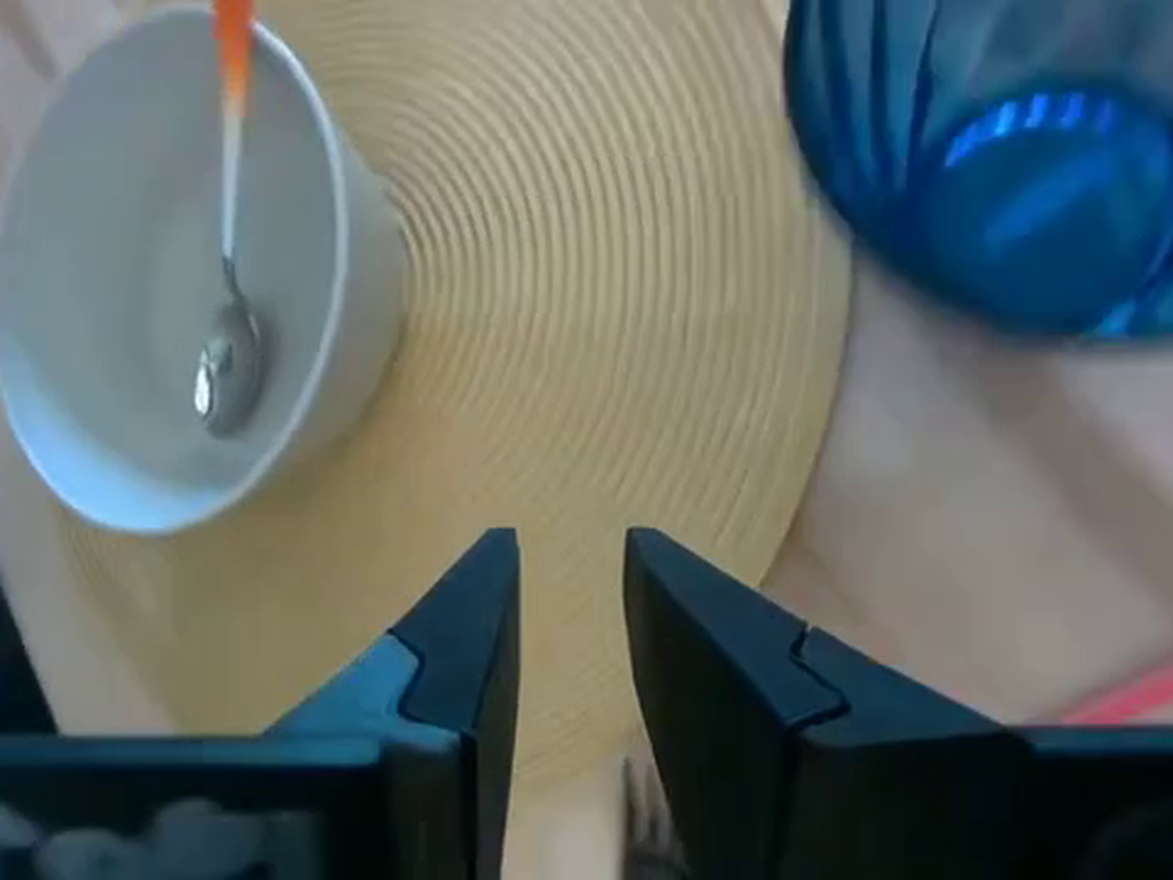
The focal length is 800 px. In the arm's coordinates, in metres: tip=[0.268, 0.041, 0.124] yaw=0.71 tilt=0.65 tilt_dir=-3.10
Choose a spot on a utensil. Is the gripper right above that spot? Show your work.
Utensil: pixel (230, 365)
Where the gripper would land: (788, 512)
Gap right in the picture ≈ -0.209 m
Gap up in the picture ≈ 0.052 m
Picture right, in the arm's axes = (cos(yaw), sin(yaw)) = (cos(0.71), sin(0.71)) = (0.758, 0.652)
Picture up, in the arm's axes = (-sin(yaw), cos(yaw)) = (-0.652, 0.758)
Move = gap right × picture right + gap up × picture up = -0.209 × (0.758, 0.652) + 0.052 × (-0.652, 0.758) = (-0.192, -0.097) m
Goal = tip + move = (0.268, 0.041) + (-0.192, -0.097) = (0.076, -0.056) m
Distance to move = √((-0.192)² + (-0.097)²) = 0.215 m
Lined up (within 0.02 m)? 0.215 ≥ 0.02, so no
